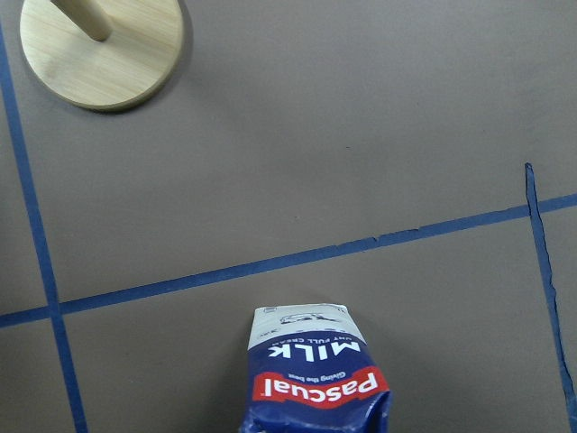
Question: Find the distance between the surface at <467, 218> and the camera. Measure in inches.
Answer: 13.6 in

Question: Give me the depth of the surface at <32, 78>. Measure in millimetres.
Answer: 336 mm

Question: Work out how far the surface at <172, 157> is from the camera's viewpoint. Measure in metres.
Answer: 0.339 m

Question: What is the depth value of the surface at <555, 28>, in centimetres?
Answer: 34.6 cm

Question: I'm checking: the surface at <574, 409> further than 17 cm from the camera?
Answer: yes

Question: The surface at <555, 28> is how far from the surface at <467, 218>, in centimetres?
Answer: 17.5 cm

